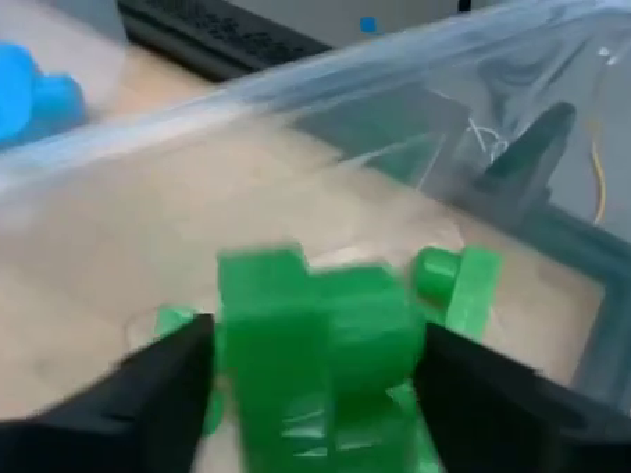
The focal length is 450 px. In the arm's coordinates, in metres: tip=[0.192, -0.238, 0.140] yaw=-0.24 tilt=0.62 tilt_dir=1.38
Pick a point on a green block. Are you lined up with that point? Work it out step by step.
Green block: at (312, 334)
Going straight down, the gripper lands at: (318, 327)
Offset right in the picture ≈ -0.003 m
Offset up in the picture ≈ -0.004 m
Picture right, in the arm's axes = (cos(yaw), sin(yaw)) = (cos(-0.24), sin(-0.24)) = (0.971, -0.238)
Picture up, in the arm's axes = (-sin(yaw), cos(yaw)) = (0.238, 0.971)
Move = offset right × picture right + offset up × picture up = -0.003 × (0.971, -0.238) + (-0.004) × (0.238, 0.971) = (-0.004, -0.003) m
Target = tip + move = (0.192, -0.238) + (-0.004, -0.003) = (0.188, -0.241) m
Length of the move = √((-0.004)² + (-0.003)²) = 0.005 m
Lined up (within 0.02 m)? 0.005 < 0.02, so yes
